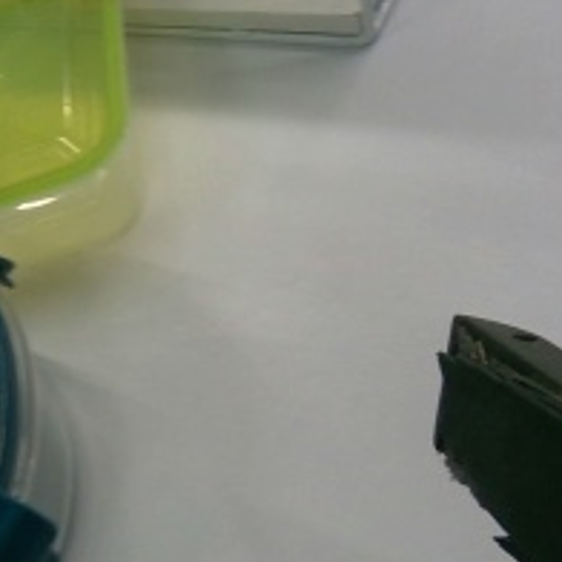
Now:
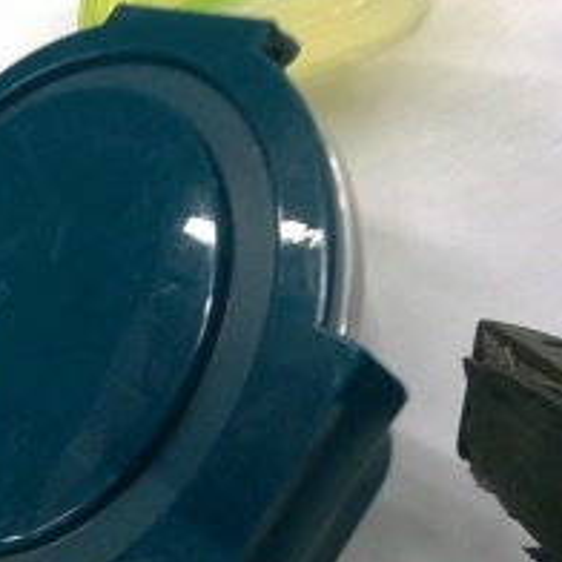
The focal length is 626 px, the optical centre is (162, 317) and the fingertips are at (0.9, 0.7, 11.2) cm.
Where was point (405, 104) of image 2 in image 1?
[119, 287]
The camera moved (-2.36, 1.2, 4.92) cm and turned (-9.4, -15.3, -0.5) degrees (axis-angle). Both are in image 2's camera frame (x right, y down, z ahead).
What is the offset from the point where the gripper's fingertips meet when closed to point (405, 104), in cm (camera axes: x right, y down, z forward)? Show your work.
Same point in image 1: (119, 287)
Lens distortion: small
With the camera's turn undone = (119, 287) rotated by (9.4, 15.3, 0.5) degrees = (290, 181)
Parallax in x = 290 - 405 = -115 px
Pixels from centre = 290 - 162 = 128 px
Depth = (focal length * move right - pixels from centre * move ahead) / parallax = (626 * (-2.36) - 128 * 4.92) / (-115) = (-1477.36 - 629.76) / (-115) = -2107.12 / (-115) = 18.3 cm
Right of the camera = (x - centre x) * depth / focal length = (405 - 162) * 18.3 / 626 = 7.1 cm
Down from the camera = (y - centre y) * depth / focal length = (104 - 317) * 18.3 / 626 = -6.2 cm
From the fingertips = (right, down, depth) - fingertips = (7.1, -6.2, 18.3) - (0.9, 0.7, 11.2) = (6.2, -6.9, 7.1) cm
Would the fingertips close on that exact spot? no
